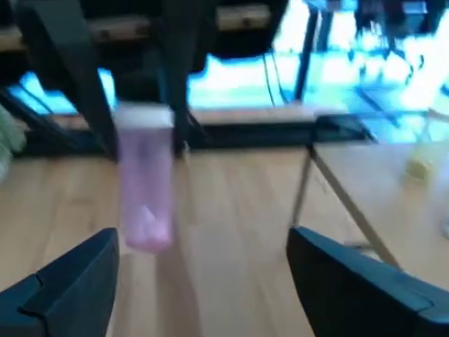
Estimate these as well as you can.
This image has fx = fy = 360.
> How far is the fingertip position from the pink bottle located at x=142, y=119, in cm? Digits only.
7.0
